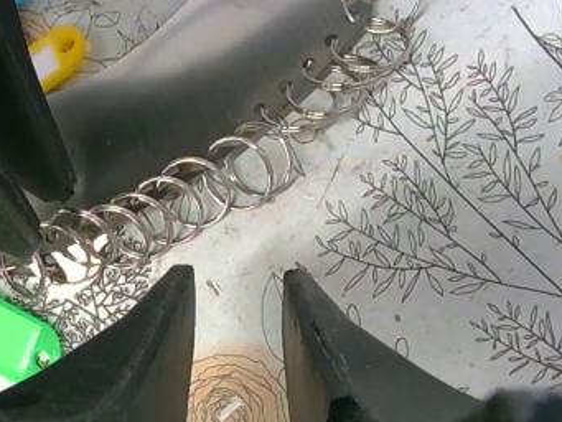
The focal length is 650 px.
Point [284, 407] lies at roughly 183mm from the camera.
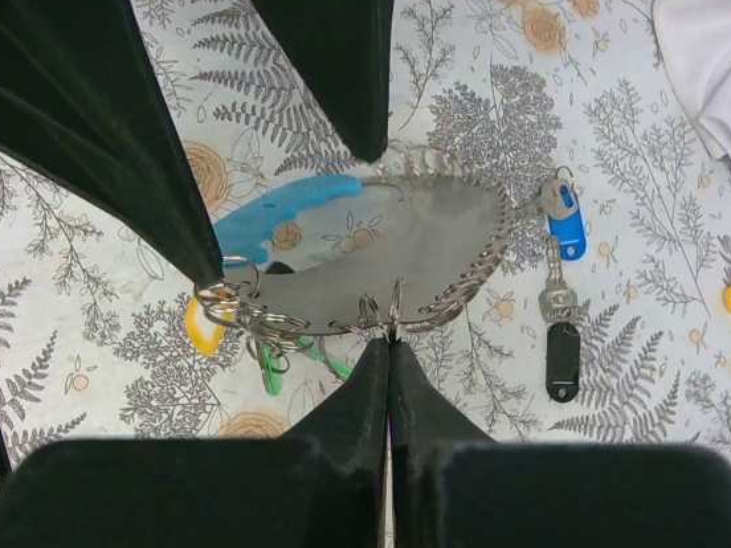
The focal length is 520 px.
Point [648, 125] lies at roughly 336mm from the camera.
